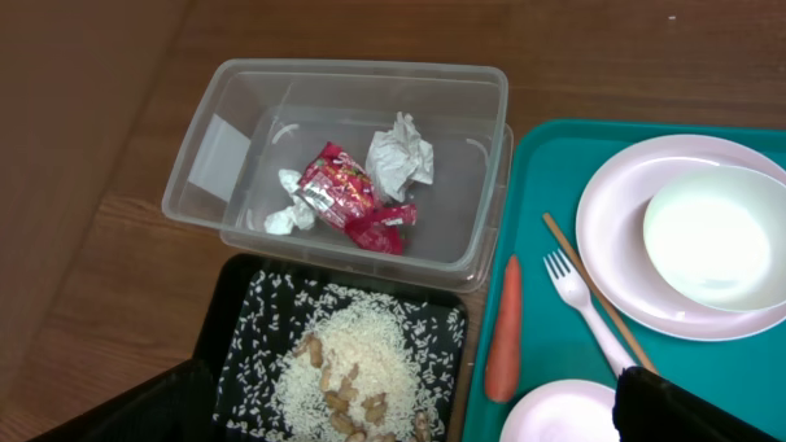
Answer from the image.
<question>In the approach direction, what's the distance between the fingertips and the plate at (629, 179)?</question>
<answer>31.0cm</answer>
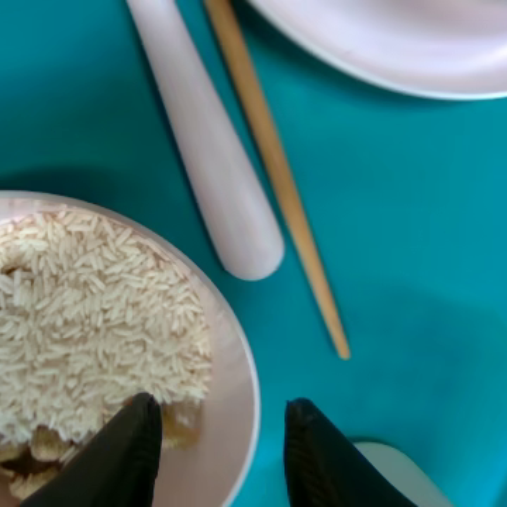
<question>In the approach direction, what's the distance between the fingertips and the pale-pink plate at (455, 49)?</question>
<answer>8.3cm</answer>
